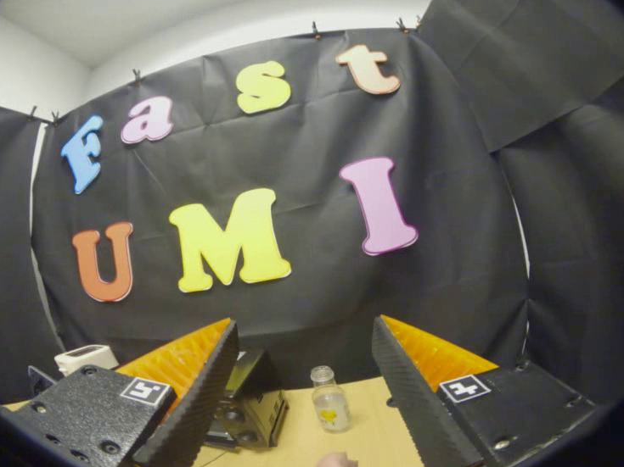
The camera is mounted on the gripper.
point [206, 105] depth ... 80.1 centimetres
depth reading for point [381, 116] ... 76.7 centimetres
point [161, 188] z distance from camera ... 77.5 centimetres
